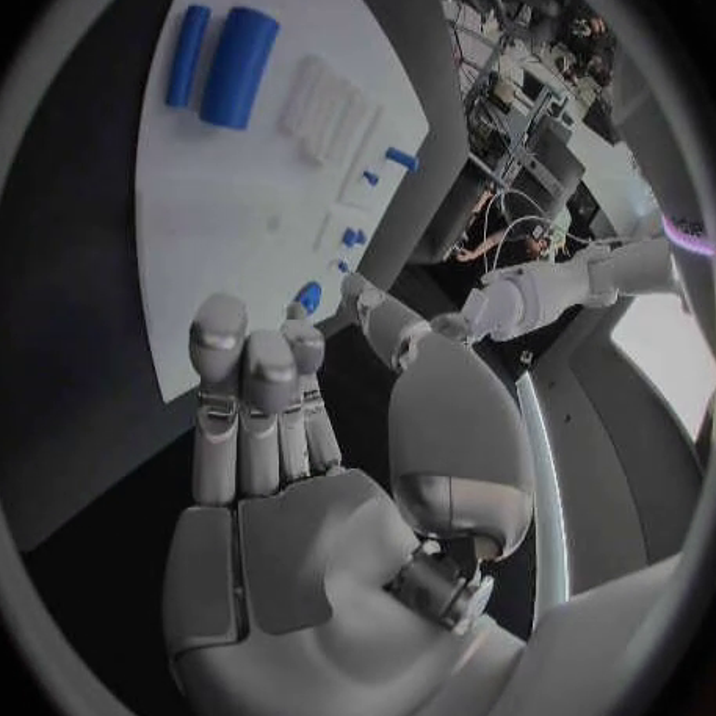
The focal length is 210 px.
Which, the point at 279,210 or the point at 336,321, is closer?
the point at 279,210

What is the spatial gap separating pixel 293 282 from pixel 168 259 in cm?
18.3

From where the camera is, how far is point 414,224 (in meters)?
0.565

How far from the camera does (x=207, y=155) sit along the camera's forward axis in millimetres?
96

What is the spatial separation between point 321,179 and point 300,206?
35mm

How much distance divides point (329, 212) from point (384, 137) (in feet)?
0.364

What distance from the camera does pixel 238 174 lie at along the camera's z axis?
4.93 inches

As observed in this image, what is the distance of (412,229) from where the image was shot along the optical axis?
577 millimetres

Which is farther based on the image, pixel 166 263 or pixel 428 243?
pixel 428 243

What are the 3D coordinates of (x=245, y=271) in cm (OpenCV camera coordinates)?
(-12.2, -7.5, 20.0)

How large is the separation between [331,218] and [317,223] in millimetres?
26

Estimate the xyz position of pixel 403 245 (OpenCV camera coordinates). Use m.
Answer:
(0.143, -0.278, 0.610)

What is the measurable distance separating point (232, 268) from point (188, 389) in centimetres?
15.5

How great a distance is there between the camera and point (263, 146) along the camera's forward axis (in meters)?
0.125

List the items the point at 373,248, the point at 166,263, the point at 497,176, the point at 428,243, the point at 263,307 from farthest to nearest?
1. the point at 428,243
2. the point at 497,176
3. the point at 373,248
4. the point at 263,307
5. the point at 166,263

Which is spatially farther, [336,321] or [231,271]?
[336,321]

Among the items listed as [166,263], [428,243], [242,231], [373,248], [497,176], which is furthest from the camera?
[428,243]

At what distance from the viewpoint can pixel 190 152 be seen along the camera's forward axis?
84 mm

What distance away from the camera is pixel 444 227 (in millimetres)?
1245

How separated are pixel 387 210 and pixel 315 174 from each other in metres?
0.235

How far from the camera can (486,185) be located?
1051mm

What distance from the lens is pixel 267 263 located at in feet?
0.724

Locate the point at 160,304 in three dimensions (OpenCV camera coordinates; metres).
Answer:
(-0.168, -0.036, 0.128)
